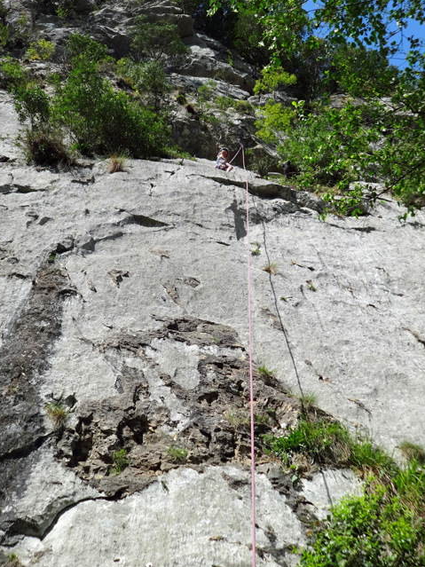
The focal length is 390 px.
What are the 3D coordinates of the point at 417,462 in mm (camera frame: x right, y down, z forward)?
(2130, 1864, 3992)

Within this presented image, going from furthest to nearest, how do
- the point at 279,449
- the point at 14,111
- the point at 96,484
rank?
1. the point at 14,111
2. the point at 279,449
3. the point at 96,484

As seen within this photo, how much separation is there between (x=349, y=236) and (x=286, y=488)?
546cm

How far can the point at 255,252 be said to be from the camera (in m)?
7.03

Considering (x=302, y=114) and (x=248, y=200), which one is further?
(x=248, y=200)

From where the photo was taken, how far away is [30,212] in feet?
21.8

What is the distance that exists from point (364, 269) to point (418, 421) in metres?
3.11

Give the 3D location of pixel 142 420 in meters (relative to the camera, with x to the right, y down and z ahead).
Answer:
(-0.76, 1.48, 4.15)

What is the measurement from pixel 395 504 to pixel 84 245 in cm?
534

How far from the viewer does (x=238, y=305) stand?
584cm

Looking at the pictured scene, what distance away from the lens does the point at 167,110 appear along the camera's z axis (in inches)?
502

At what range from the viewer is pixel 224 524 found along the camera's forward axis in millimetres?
3291

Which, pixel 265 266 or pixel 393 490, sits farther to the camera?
pixel 265 266

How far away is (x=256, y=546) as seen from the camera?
3211 mm

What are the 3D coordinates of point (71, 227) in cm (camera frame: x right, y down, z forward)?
(-238, -94, 654)

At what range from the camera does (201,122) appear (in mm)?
12724

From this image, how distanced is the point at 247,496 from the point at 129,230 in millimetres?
4689

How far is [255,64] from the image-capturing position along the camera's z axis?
24978mm

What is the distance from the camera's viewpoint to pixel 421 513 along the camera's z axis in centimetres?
328

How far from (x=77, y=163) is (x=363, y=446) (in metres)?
7.26

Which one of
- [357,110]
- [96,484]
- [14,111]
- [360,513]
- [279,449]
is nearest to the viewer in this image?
[360,513]

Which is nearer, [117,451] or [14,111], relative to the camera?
[117,451]

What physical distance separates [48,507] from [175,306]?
2.94m
